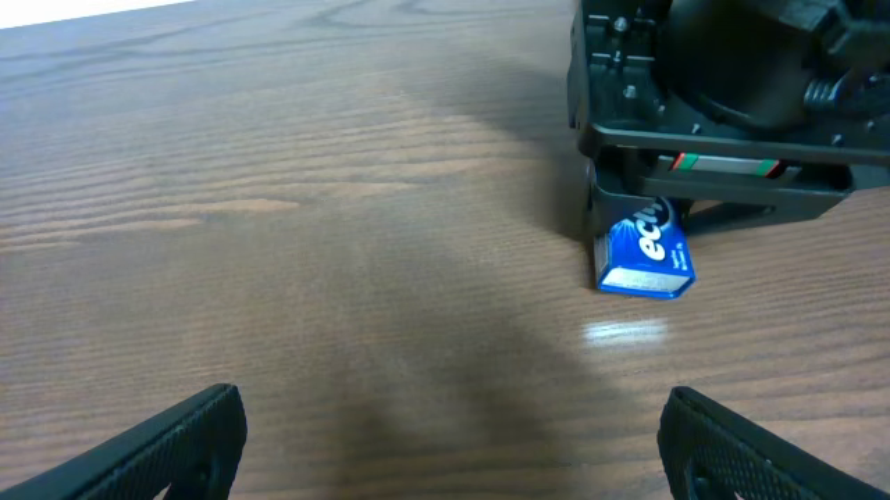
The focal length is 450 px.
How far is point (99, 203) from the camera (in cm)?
29.7
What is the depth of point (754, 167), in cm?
14.4
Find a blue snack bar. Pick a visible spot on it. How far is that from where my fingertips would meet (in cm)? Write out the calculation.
Where the fingertips would meet: at (444, 411), depth ~ 9.5 cm
Blue snack bar: at (641, 252), depth ~ 20.4 cm
Forward = object depth - fingertip depth = 20.4 - 9.5 = 10.9 cm
Right of the fingertips ~ 8.8 cm
Down from the fingertips ~ -3.3 cm
Distance = sqrt(forward**2 + right**2 + down**2) = sqrt(10.9**2 + 8.8**2 + (-3.3)**2) = 14.4 cm
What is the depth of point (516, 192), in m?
0.277
